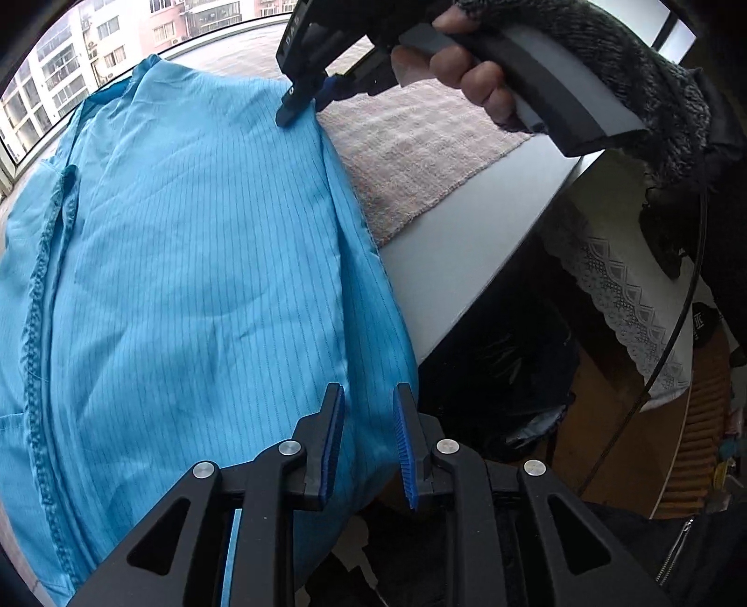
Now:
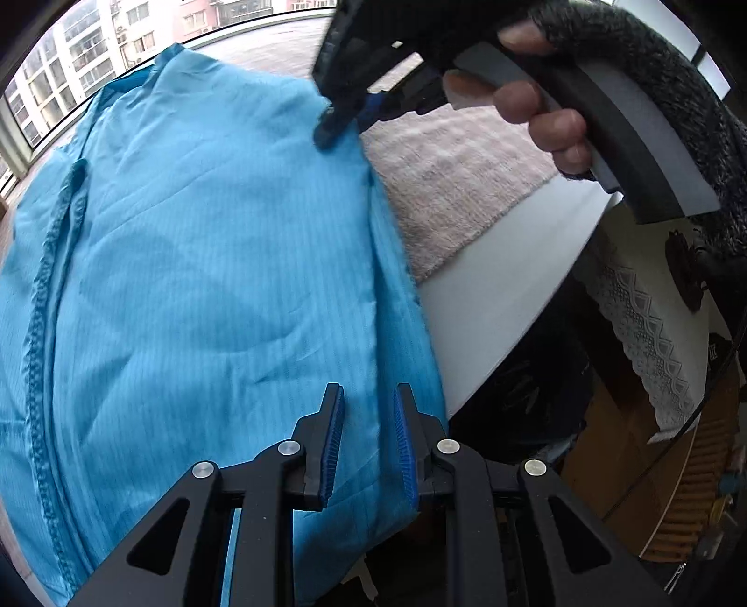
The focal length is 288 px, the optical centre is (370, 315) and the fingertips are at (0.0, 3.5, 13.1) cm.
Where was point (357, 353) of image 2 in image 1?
[327, 301]
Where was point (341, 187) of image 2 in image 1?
[304, 162]
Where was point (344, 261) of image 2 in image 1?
[310, 225]
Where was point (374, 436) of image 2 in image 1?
[342, 373]
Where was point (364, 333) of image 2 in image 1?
[330, 282]
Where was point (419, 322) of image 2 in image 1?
[382, 272]
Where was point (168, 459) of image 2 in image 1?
[159, 423]
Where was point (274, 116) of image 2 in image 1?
[243, 110]
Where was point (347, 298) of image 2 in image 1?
[314, 255]
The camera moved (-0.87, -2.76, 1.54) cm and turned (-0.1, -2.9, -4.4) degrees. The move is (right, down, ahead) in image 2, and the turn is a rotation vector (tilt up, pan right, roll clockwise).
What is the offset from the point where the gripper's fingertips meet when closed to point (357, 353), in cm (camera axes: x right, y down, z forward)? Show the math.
In image 1: (327, 301)
Lens distortion: small
Without the rotation = (327, 301) rotated by (0.1, 2.9, 4.4) degrees = (343, 298)
Shift in y = 298 − 353 = -55 px
Pixels from centre = 298 − 315 = -17 px
Depth = (focal length × move down − pixels from centre × move ahead) ÷ shift = (288 × (-2.76) − (-17) × 1.54) ÷ (-55) = (-794.88 − (-26.18)) ÷ (-55) = -768.7 ÷ (-55) = 14.0 cm
Right of the camera = (x − centre x) × depth ÷ focal length = (357 − 370) × 14.0 ÷ 288 = -0.6 cm
Down from the camera = (y − centre y) × depth ÷ focal length = (353 − 315) × 14.0 ÷ 288 = 1.8 cm
Offset = (right, down, depth) − fingertips = (-0.6, 1.8, 14.0) − (0.0, 3.5, 13.1) = (-0.6, -1.7, 0.9) cm
Between the fingers? maybe
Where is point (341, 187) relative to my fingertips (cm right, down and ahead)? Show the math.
In image 1: (304, 162)
Lens distortion: too large to triangulate
Depth by eye ≈ 17.4 cm
Right of the camera ≈ -1.9 cm
Down from the camera ≈ -8.3 cm
Offset = (right, down, depth) − fingertips = (-1.9, -8.3, 17.4) − (0.0, 3.5, 13.1) = (-1.9, -11.8, 4.3) cm
Between the fingers? no
